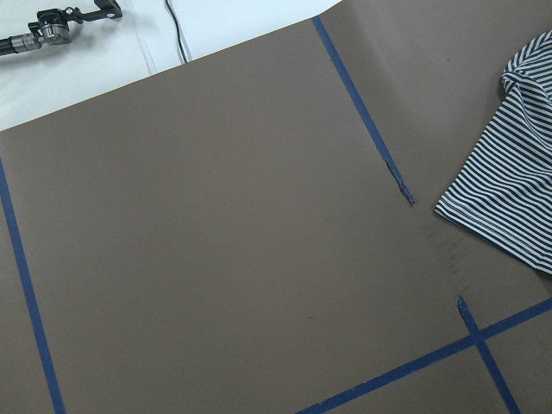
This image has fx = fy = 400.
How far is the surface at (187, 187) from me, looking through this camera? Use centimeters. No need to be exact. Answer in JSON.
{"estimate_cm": 44}
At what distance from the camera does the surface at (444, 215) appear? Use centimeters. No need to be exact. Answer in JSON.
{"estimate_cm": 42}
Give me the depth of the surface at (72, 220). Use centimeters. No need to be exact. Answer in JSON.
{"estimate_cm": 43}
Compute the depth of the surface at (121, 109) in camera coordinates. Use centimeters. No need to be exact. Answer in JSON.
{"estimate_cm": 46}
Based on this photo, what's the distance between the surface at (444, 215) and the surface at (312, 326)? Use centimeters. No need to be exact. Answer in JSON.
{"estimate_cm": 18}
